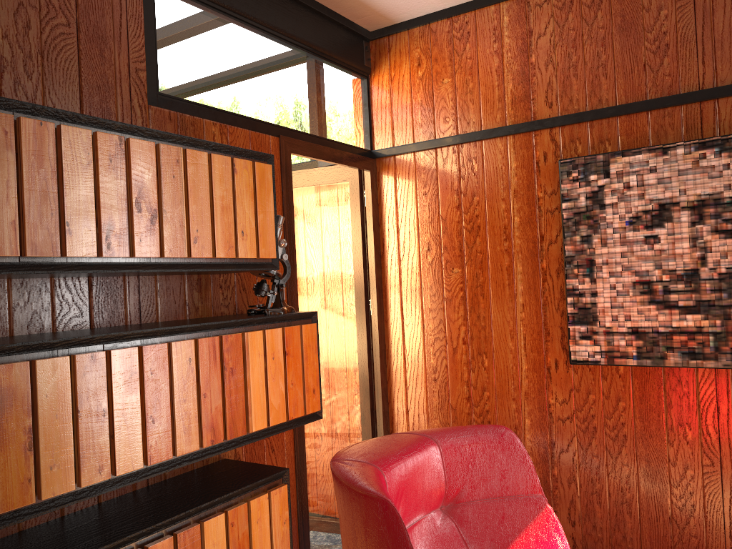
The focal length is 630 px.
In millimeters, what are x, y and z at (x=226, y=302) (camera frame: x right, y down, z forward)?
(-514, 104, 2331)

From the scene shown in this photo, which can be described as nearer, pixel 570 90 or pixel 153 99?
pixel 153 99

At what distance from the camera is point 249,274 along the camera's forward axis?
2443 mm

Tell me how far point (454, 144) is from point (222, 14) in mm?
1186

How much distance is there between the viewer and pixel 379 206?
3.25 m

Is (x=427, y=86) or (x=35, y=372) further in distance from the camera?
(x=427, y=86)

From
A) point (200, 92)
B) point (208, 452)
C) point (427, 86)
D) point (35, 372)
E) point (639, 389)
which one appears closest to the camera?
point (35, 372)

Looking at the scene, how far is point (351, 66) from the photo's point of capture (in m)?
3.13

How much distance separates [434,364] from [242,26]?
174 centimetres

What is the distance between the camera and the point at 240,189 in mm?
1970

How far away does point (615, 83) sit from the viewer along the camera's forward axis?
2618 mm

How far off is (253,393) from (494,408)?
4.47ft

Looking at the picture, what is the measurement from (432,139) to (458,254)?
1.90ft

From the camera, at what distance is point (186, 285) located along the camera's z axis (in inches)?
85.7

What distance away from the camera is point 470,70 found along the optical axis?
2.96 m

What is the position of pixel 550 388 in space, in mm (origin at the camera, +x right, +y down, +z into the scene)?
(810, 500, 2780)

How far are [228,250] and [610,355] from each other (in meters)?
1.61

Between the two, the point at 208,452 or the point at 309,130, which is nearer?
the point at 208,452

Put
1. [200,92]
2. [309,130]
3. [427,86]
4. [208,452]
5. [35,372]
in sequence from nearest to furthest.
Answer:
[35,372] < [208,452] < [200,92] < [309,130] < [427,86]

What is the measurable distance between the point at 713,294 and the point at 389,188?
1537 mm

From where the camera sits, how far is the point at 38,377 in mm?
1408

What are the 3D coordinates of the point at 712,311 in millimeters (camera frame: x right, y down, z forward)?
(1301, 138, 2381)

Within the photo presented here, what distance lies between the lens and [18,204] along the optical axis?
1416mm
